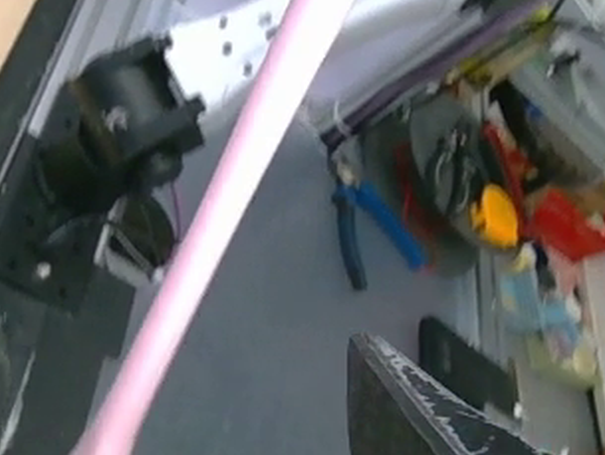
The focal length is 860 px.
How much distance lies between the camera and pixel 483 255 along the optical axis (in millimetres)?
1046

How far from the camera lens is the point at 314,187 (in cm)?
86.1

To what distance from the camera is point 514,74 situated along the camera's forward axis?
1.377 m

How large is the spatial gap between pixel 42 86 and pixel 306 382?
32.8 centimetres

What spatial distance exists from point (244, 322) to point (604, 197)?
8.453ft

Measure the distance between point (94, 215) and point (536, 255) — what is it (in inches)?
96.47

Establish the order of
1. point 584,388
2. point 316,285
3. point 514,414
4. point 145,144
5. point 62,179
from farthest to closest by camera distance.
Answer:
point 584,388, point 514,414, point 316,285, point 62,179, point 145,144

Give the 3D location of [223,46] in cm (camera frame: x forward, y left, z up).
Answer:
(53.5, 5.1, 11.4)

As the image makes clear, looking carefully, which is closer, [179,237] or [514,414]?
[179,237]

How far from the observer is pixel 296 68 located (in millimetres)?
161

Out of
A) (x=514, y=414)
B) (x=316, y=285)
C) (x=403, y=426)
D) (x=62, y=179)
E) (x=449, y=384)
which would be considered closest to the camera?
(x=403, y=426)

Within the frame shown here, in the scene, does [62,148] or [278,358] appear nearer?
[62,148]

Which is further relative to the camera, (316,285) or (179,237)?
(316,285)

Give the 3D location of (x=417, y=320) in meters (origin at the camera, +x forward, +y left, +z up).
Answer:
(0.889, -0.114, -0.094)

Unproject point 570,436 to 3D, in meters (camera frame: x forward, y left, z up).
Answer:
(2.607, -0.775, -0.609)

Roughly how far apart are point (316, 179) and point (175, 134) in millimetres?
357

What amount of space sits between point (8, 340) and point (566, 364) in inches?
94.56

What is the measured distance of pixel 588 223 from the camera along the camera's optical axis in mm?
2974

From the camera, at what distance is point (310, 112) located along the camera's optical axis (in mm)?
915

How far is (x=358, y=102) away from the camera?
35.61 inches

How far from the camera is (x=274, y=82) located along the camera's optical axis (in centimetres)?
16.1

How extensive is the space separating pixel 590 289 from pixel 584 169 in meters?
1.550

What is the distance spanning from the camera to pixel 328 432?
0.721m
